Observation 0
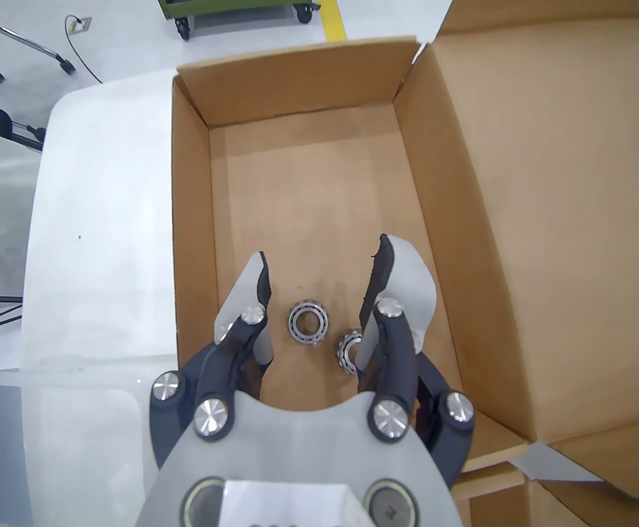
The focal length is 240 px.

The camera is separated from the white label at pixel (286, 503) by 4.3cm.
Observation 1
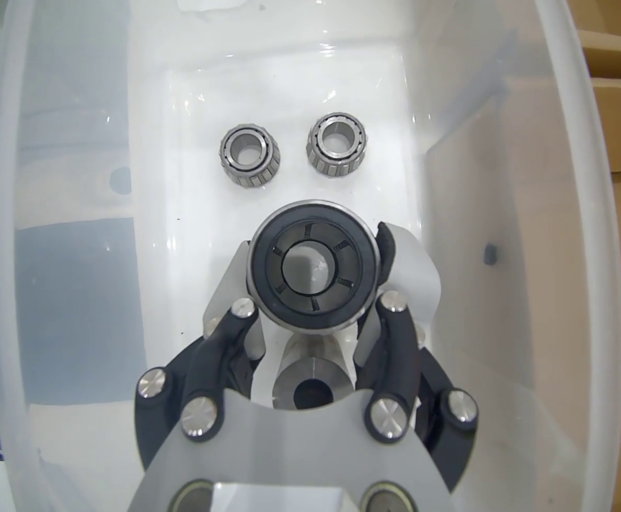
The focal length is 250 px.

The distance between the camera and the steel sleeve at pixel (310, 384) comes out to 11.5cm.
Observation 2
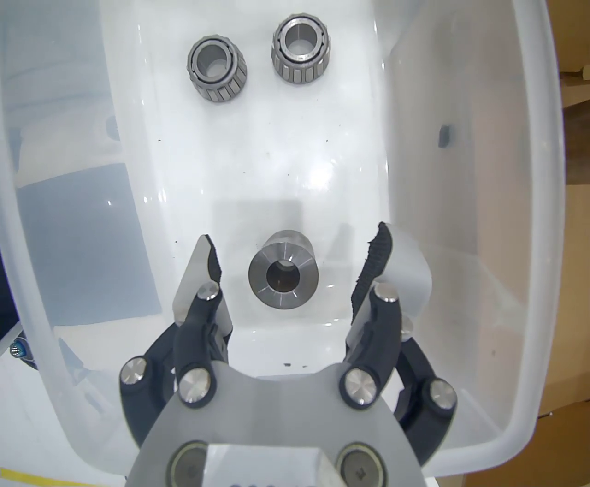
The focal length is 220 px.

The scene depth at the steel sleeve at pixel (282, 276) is 11.8cm.
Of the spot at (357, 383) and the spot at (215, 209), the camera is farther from the spot at (215, 209).
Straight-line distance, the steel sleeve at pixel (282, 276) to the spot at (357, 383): 6.7cm.
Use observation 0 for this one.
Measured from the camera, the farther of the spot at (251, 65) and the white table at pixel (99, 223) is the white table at pixel (99, 223).
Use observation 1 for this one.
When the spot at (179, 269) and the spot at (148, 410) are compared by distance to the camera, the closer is the spot at (148, 410).
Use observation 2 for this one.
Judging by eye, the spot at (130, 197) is 17.0cm from the camera.
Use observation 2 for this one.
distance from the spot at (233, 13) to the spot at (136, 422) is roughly 22.4cm
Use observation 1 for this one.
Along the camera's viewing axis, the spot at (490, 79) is 9.7cm out.
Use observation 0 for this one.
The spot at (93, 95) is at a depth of 26.9cm.
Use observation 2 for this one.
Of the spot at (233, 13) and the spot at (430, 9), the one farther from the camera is the spot at (233, 13).
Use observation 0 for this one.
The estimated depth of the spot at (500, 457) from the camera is 12.7cm.
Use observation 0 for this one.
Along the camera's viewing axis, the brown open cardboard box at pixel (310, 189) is 23.1cm out.
